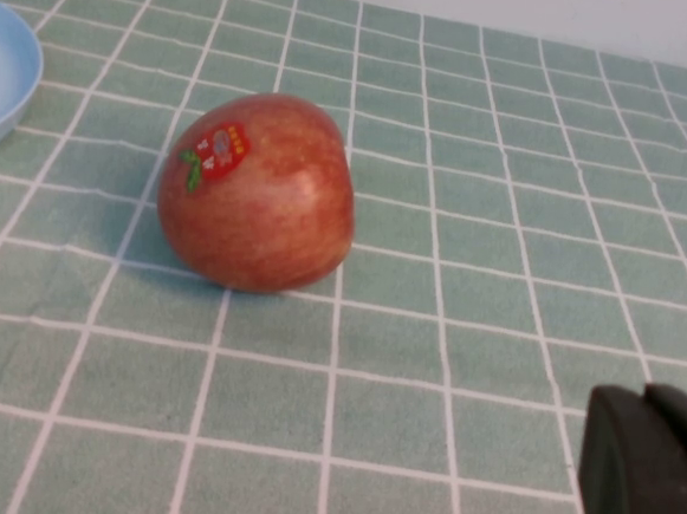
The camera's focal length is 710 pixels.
The real-world width of the stickered apple near <255, 192> is close to 0.082 meters.
From where the picture was taken, the stickered apple near <255, 192> is about 0.280 meters away.
